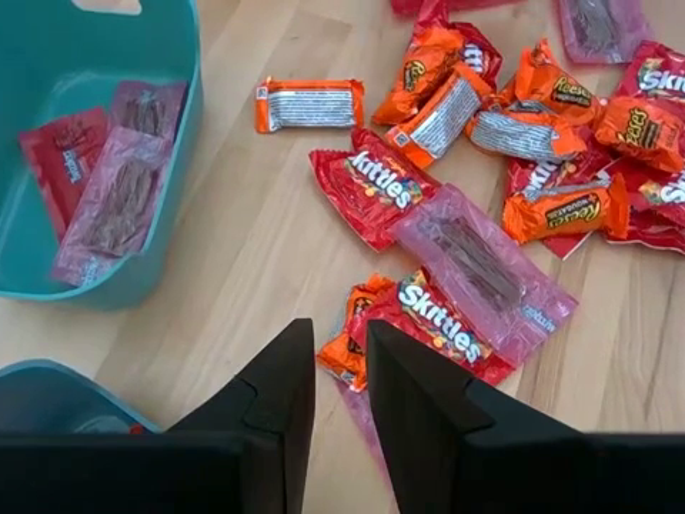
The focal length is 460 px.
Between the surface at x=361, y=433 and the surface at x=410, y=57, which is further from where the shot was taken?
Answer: the surface at x=410, y=57
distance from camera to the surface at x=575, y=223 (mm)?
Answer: 295 millimeters
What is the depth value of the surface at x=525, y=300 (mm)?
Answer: 292 millimeters
